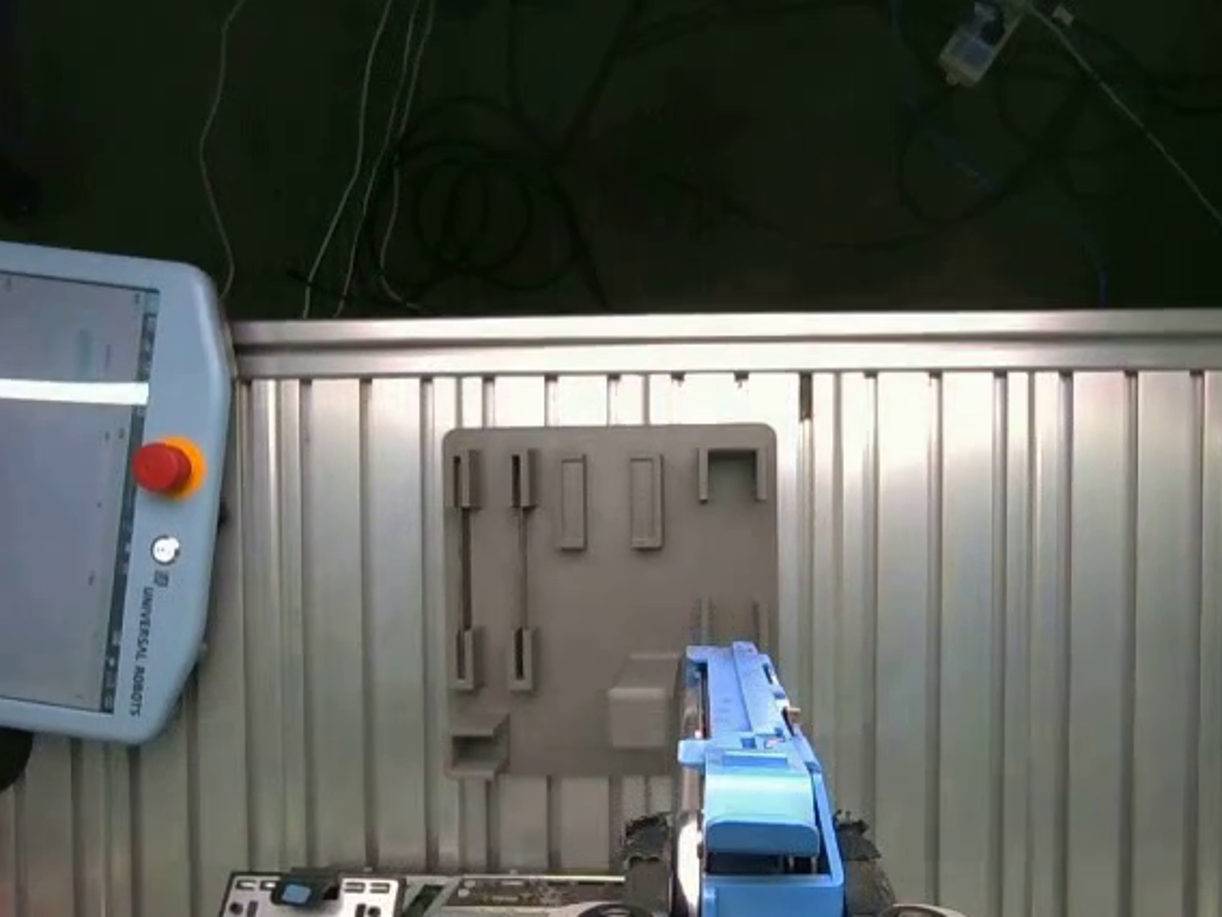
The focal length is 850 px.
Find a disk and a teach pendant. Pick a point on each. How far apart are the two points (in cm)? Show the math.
Disk: at (689, 894), depth ~ 13.1 cm
Teach pendant: at (91, 517), depth ~ 51.5 cm
Offset in the image plane ~ 36.7 cm
Depth offset = 51.5 - 13.1 = 38.4 cm
Straight-line distance = sqrt(offset in the image plane**2 + depth offset**2) = sqrt(36.7**2 + 38.4**2) = 53.1 cm
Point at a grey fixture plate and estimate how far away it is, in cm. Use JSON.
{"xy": [605, 605], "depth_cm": 52.5}
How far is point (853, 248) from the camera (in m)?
1.342
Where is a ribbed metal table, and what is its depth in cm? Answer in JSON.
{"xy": [1068, 644], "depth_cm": 52.3}
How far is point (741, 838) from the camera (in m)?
0.125
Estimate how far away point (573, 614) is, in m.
0.526
